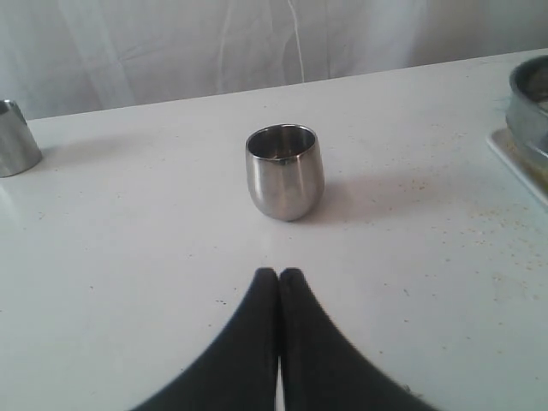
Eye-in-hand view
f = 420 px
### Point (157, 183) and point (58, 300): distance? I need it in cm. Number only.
17.6

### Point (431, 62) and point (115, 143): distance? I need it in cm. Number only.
54.4

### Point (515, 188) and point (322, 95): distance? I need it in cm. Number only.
32.9

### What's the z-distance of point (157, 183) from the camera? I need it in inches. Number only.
19.3

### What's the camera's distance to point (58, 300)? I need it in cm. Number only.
34.8

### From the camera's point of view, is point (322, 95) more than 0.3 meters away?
Yes

